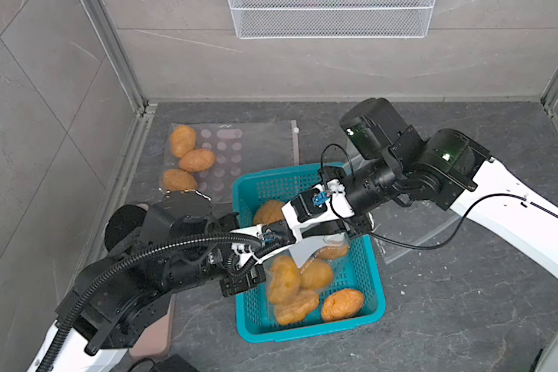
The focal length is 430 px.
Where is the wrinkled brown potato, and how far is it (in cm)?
(183, 137), 108.5 cm
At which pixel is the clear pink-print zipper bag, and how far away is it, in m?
(204, 160), 1.045 m
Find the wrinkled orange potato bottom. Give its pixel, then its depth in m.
(343, 304), 0.809 m
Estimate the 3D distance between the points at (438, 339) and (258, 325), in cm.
34.8
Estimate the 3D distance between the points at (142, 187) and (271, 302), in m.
0.475
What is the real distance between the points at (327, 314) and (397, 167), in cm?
42.7
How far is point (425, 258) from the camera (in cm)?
93.4
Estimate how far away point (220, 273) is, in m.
0.533
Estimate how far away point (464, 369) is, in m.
0.796
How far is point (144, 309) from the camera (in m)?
0.431
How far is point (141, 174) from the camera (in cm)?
108.2
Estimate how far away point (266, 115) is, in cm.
119.9
